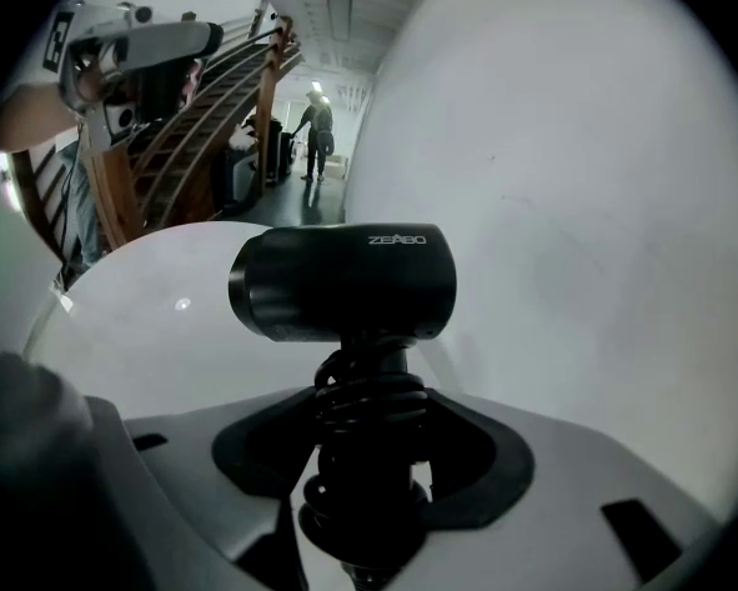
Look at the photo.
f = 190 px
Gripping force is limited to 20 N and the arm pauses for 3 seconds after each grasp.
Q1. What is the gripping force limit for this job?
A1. 20 N

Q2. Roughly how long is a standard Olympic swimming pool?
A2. 50 metres

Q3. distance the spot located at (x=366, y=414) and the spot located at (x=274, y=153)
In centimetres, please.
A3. 333.3 centimeters

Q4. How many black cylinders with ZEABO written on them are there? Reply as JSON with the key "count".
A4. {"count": 1}

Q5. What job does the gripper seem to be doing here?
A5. It seems to be handling or positioning a black cylindrical device on a white surface.

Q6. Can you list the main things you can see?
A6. Black cylinder, gripper fingers, white surface, wooden staircase, standing person, another gripper, an arm

